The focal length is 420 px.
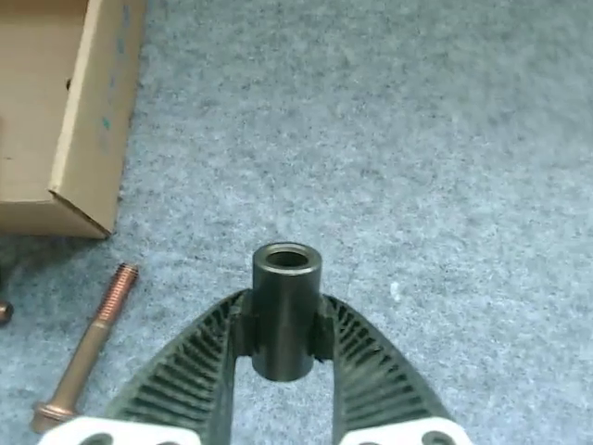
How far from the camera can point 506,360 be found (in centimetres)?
19.7

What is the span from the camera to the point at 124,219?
8.27 inches

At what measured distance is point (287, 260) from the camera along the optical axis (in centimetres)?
11.2

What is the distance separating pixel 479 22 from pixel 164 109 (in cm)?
19.9

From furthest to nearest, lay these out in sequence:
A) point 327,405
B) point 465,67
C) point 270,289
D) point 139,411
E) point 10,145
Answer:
point 465,67, point 10,145, point 327,405, point 270,289, point 139,411

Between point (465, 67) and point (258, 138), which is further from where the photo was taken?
point (465, 67)

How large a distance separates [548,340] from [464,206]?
7.6 centimetres

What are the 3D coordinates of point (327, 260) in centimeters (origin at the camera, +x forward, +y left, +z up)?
(20.8, -1.0, -1.9)

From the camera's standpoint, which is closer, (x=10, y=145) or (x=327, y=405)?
(x=327, y=405)

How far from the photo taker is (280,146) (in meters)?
0.23

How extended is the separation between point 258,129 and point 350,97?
56mm

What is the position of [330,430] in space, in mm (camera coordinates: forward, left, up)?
(183, -10, -91)

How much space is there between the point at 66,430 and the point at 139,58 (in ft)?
0.73

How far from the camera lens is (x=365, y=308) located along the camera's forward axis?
7.92 inches

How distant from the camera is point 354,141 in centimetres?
23.0

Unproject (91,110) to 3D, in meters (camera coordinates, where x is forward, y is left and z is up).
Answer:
(0.182, 0.094, 0.049)

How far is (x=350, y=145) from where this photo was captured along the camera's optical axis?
229mm

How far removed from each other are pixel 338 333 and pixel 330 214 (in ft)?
0.38

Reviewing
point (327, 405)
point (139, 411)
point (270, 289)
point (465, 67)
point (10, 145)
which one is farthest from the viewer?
point (465, 67)

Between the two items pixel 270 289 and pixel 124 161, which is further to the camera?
pixel 124 161

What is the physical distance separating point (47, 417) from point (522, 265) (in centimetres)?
22.4

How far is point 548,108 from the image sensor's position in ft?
0.80

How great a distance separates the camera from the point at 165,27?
24.9 centimetres
